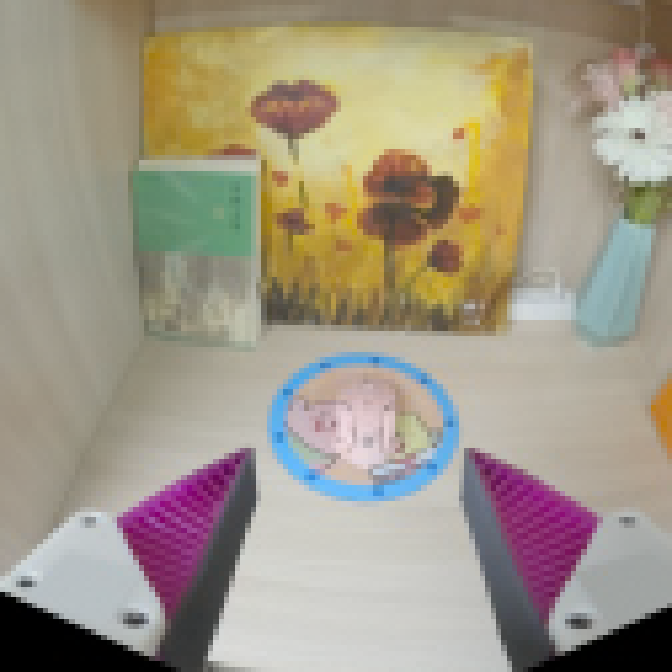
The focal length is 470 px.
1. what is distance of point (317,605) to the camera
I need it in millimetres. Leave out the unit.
371
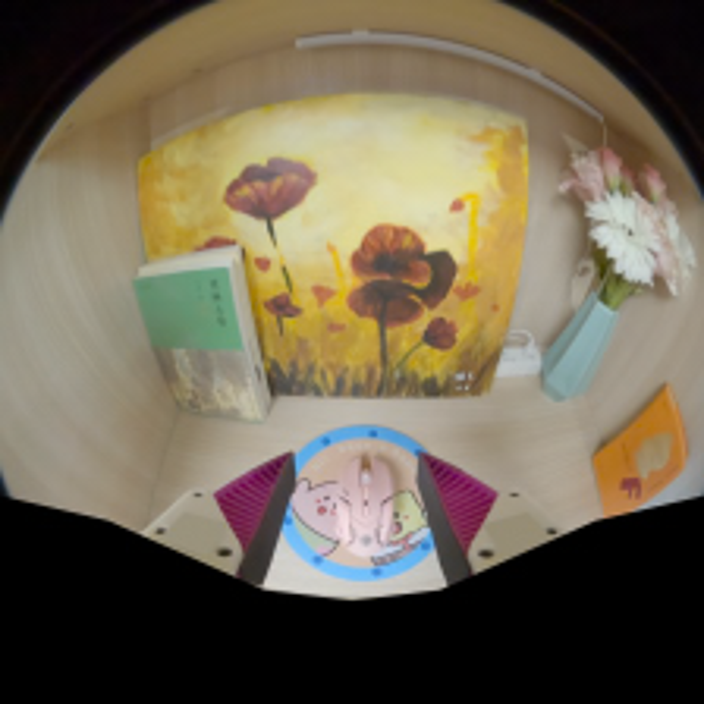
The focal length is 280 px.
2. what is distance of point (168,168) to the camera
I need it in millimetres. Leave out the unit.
223
